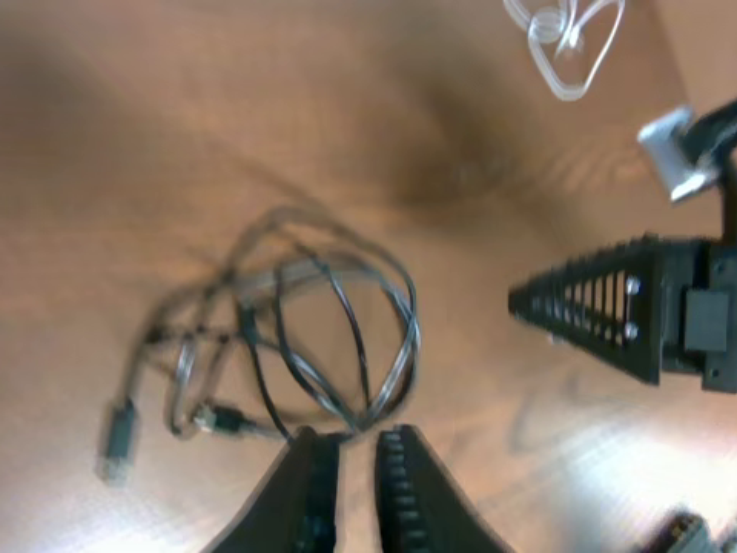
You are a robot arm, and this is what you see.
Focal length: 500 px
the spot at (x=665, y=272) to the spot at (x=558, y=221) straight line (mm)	339
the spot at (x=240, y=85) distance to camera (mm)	372
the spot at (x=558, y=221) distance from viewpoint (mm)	546
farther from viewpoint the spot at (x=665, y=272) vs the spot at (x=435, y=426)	spot at (x=435, y=426)
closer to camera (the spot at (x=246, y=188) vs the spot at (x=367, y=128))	spot at (x=246, y=188)
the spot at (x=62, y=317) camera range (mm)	284
